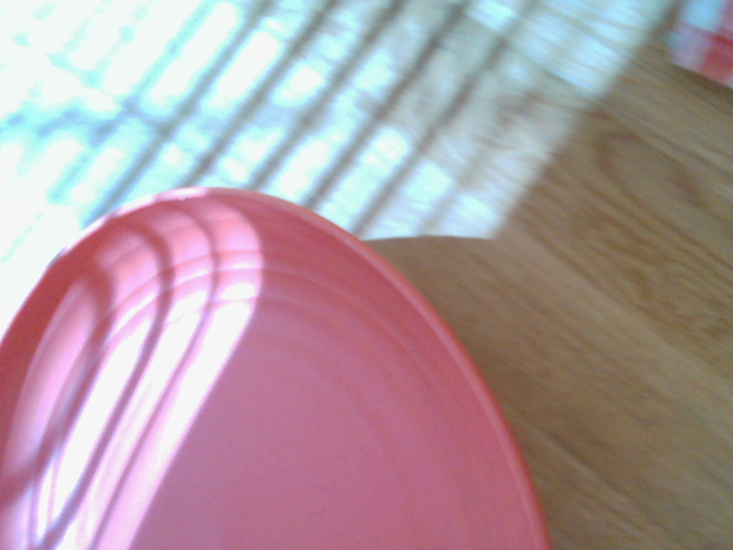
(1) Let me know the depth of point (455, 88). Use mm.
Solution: 238
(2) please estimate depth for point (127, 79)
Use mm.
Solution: 261
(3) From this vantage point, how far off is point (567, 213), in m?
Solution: 0.227
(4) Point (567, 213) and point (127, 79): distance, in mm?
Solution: 167
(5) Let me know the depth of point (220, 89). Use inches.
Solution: 10.0
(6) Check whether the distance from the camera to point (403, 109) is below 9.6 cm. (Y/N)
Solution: N
